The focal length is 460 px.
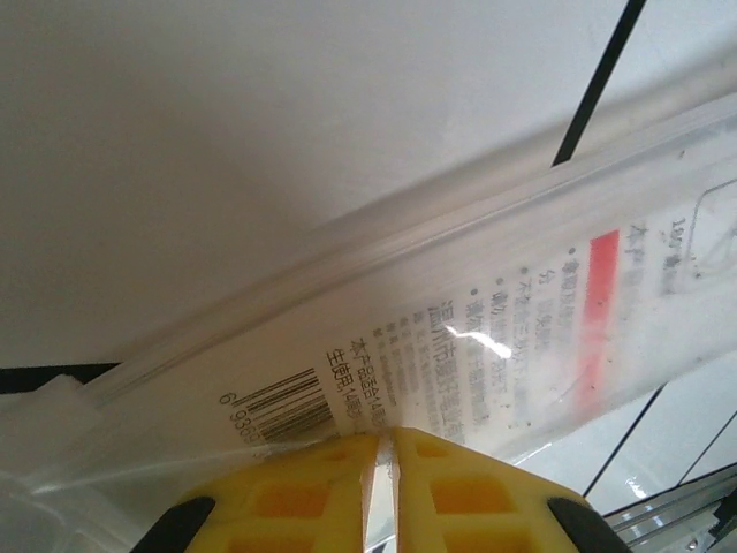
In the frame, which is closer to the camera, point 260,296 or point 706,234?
point 260,296

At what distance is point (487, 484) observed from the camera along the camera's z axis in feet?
0.23

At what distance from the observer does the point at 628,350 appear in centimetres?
11.4

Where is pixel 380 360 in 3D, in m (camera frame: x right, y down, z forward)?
(0.003, 0.015, 0.082)

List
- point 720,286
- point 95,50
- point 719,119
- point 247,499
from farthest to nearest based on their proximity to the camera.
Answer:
1. point 720,286
2. point 719,119
3. point 247,499
4. point 95,50

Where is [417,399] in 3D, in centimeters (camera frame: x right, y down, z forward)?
(1.0, 2.4, 9.2)

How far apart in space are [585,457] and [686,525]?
0.21 m

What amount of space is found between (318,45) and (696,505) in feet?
1.13

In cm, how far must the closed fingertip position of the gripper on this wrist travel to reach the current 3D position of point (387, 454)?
0.4

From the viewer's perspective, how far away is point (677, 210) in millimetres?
89

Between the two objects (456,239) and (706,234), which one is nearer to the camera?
(456,239)

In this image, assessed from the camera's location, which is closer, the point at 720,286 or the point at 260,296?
the point at 260,296

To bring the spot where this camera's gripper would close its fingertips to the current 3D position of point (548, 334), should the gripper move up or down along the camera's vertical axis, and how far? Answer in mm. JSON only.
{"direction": "up", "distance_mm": 22}

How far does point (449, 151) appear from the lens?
0.215ft

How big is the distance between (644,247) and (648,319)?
26mm

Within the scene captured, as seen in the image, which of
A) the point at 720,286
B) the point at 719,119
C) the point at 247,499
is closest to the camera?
the point at 247,499

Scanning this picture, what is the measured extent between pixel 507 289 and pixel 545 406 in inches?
1.81

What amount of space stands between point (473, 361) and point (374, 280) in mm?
33

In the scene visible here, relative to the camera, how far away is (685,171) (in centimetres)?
8.9

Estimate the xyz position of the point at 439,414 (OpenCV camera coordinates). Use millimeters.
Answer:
(16, 29, 98)

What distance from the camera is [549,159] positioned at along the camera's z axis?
75mm

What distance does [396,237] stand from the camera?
0.07 m

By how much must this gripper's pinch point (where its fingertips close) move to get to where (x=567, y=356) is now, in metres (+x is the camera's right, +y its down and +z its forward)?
(0.045, -0.016, 0.010)

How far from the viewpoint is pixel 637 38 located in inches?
2.77

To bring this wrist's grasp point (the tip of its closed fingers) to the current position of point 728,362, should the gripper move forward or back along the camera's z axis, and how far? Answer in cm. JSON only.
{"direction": "forward", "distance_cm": 7.5}

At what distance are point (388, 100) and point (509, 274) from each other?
41mm

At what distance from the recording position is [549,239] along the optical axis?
0.08 m
